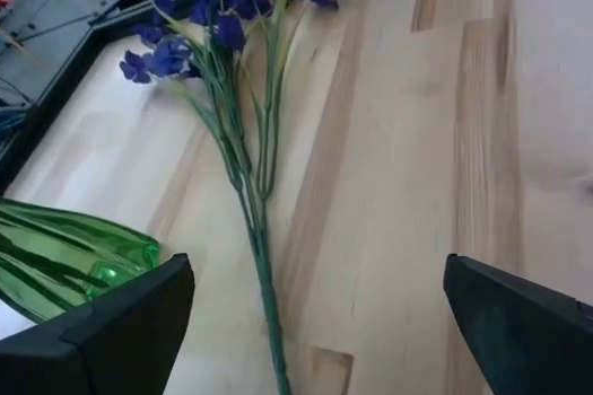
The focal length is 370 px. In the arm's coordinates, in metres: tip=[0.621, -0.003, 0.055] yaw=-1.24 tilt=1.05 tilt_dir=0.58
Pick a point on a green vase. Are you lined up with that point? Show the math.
Green vase: pixel (32, 259)
Spot straight below the gripper: (362, 320)
Offset right in the picture ≈ -0.130 m
Offset up in the picture ≈ 0.028 m
Picture right, in the arm's axes = (cos(yaw), sin(yaw)) = (cos(-1.24), sin(-1.24)) = (0.325, -0.946)
Picture up, in the arm's axes = (-sin(yaw), cos(yaw)) = (0.946, 0.325)
Move = offset right × picture right + offset up × picture up = -0.130 × (0.325, -0.946) + 0.028 × (0.946, 0.325) = (-0.016, 0.132) m
Target = tip + move = (0.621, -0.003) + (-0.016, 0.132) = (0.605, 0.129) m
Distance to move = √((-0.016)² + 0.132²) = 0.133 m
Lined up (within 0.02 m)? 0.133 ≥ 0.02, so no
